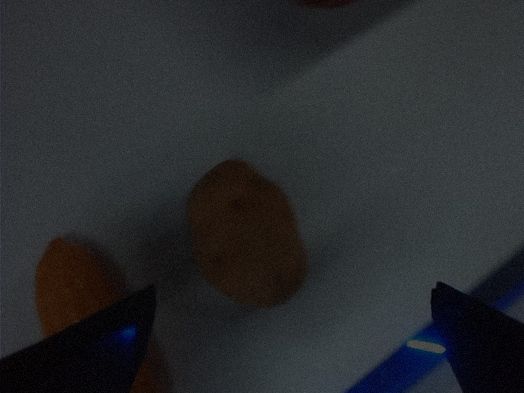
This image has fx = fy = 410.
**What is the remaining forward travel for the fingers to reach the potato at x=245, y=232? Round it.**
9 cm.

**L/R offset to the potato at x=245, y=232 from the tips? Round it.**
3 cm to the left.

